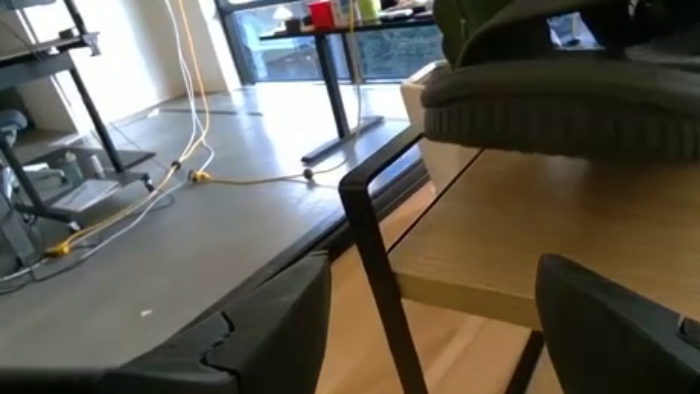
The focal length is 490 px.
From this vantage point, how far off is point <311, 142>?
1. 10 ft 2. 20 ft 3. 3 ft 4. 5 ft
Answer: 1
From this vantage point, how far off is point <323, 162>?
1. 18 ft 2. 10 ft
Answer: 2
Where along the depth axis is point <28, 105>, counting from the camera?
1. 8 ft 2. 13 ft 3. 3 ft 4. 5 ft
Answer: 2
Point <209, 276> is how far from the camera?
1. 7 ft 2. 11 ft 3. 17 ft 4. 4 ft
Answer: 1
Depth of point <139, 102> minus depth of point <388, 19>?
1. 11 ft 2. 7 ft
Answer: 2
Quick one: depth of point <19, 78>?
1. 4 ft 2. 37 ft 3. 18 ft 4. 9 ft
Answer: 4
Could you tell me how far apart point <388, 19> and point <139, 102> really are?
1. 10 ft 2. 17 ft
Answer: 1
